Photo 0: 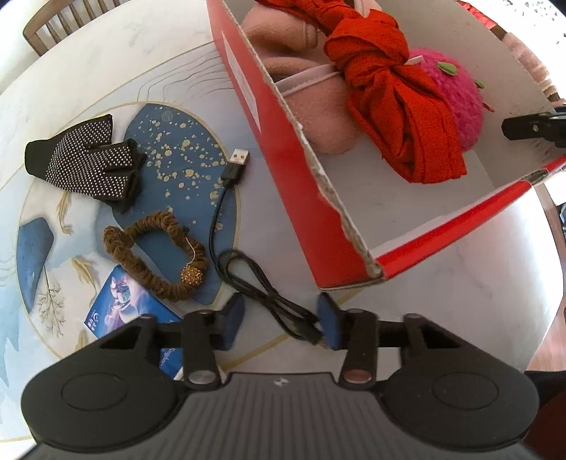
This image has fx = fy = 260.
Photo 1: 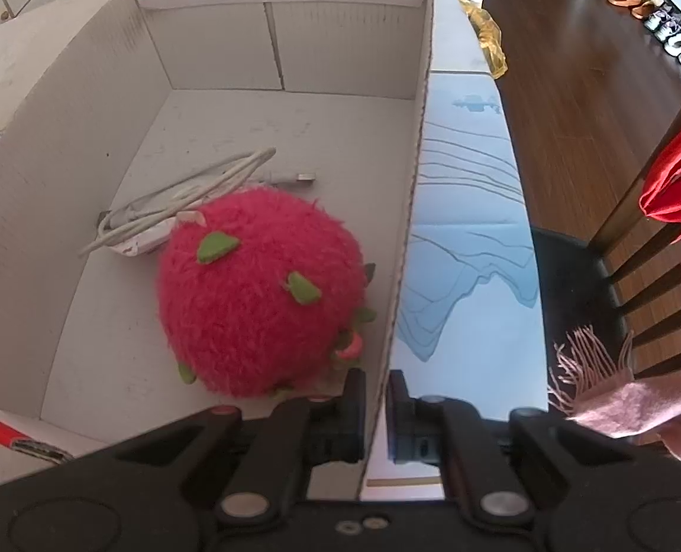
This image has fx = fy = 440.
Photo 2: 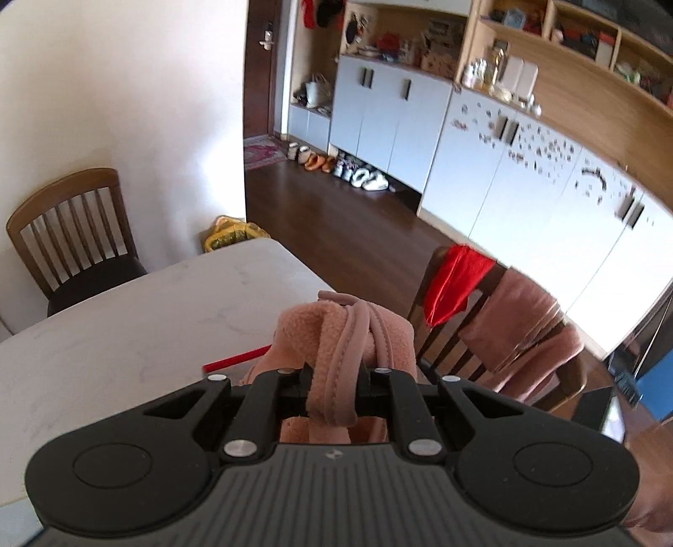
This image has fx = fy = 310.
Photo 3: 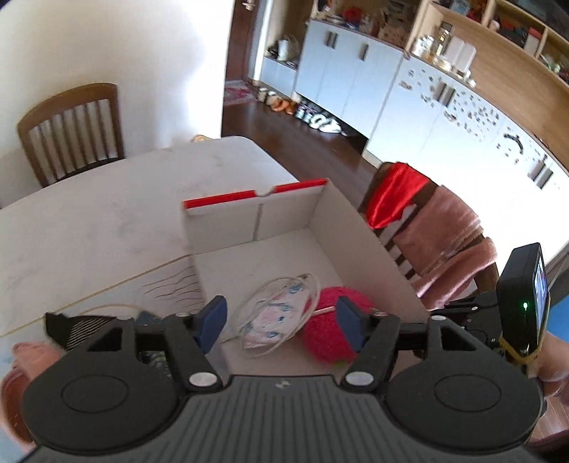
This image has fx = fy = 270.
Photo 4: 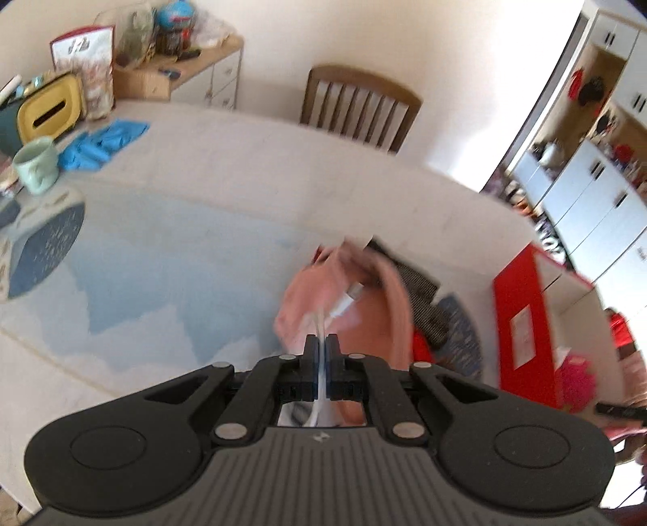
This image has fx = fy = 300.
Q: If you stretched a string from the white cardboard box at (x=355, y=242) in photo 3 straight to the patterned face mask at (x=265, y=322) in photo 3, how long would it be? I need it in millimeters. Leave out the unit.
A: 159
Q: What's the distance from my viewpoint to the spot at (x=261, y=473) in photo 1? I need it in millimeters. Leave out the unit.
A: 67
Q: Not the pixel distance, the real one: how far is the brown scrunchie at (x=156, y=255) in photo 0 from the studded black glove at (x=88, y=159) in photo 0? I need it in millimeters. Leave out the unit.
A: 116
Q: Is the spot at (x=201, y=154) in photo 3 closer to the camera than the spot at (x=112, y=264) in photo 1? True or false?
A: false
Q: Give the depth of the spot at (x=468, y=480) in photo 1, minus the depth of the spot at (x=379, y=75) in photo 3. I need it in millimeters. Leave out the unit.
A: -1609
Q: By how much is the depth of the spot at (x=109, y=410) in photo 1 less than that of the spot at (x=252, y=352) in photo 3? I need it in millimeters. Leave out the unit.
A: 118
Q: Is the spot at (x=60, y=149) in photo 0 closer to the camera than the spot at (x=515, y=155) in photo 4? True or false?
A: true
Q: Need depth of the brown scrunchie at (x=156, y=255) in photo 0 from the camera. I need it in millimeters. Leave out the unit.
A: 176
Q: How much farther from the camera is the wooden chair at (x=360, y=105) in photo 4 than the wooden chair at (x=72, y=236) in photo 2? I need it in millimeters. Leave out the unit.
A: 273
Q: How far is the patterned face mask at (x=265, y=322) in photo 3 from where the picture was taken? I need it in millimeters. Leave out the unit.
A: 315
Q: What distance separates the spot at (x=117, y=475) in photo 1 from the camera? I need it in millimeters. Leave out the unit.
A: 62
